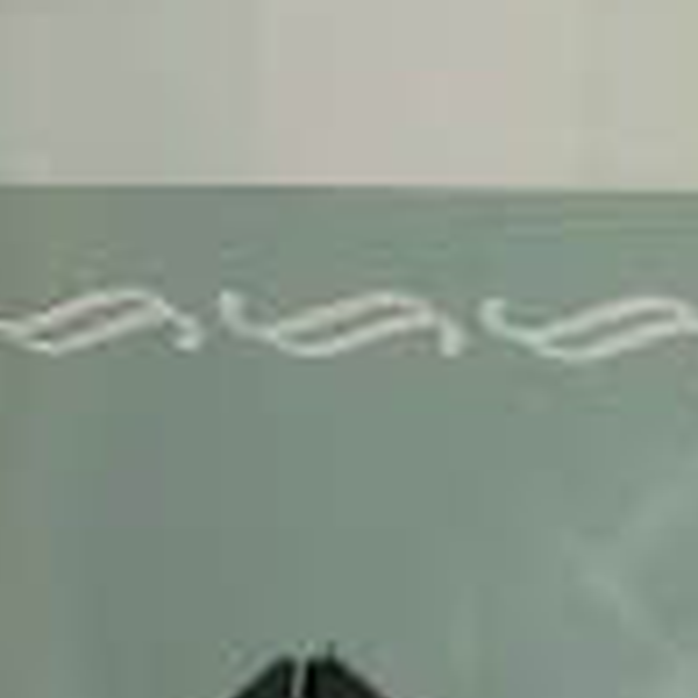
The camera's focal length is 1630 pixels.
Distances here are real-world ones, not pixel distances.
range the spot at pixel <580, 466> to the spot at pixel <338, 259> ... 4.9 cm
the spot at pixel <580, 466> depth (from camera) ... 24.7 cm
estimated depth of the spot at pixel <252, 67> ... 22.6 cm
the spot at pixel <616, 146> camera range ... 23.0 cm
